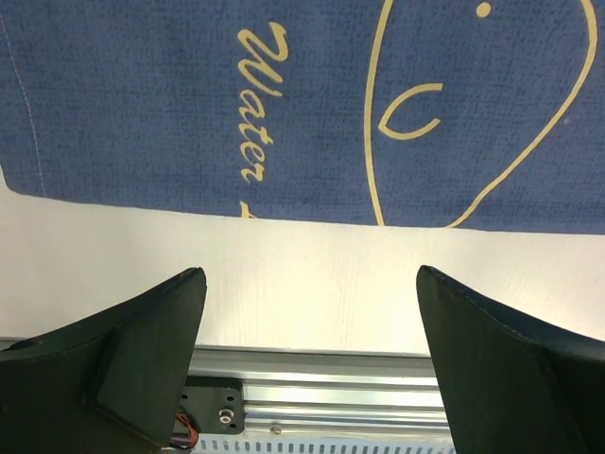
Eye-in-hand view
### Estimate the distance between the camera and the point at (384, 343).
300 mm.

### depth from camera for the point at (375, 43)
185 mm.

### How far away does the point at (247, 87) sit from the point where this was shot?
197 mm.

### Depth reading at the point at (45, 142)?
210 mm.

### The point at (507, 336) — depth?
79 mm.

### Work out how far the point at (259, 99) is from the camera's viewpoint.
200 mm.

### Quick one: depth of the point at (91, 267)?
261 mm.

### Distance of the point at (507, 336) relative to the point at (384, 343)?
233 mm.

